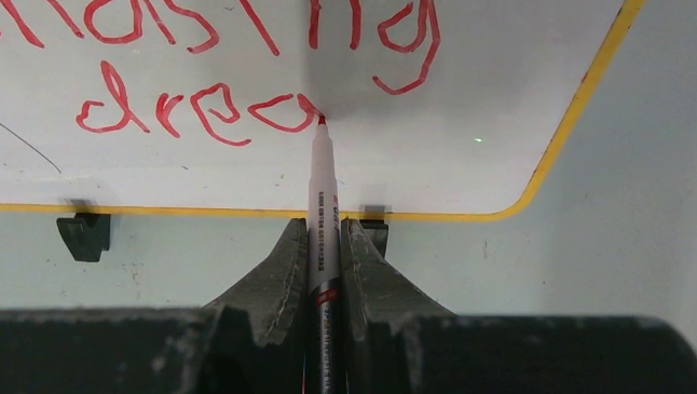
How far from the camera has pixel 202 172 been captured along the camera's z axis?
0.716 feet

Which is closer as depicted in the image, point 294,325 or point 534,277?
point 294,325

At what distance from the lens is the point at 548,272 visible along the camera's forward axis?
265 millimetres

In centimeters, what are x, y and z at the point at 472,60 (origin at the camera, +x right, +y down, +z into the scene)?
(4.5, -5.0, 16.9)

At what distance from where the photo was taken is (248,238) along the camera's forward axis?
26.1 centimetres

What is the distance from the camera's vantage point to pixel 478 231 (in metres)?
0.26

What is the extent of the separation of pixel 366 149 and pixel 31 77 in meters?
0.14

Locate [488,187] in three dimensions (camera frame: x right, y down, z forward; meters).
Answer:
(0.067, -0.005, 0.227)

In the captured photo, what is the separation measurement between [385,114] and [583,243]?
0.491 feet

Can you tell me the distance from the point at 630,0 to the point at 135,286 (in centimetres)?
26.5

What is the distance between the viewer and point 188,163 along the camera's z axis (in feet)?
0.70

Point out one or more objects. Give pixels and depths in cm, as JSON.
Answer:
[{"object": "red marker", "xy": [322, 206], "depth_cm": 14.3}]

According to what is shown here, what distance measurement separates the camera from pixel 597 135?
10.34 inches

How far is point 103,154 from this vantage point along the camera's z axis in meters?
0.21

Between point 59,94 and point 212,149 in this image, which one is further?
point 212,149

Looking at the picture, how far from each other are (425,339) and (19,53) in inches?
7.37

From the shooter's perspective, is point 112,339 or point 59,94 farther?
point 59,94

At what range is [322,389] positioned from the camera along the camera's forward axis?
9.6 cm
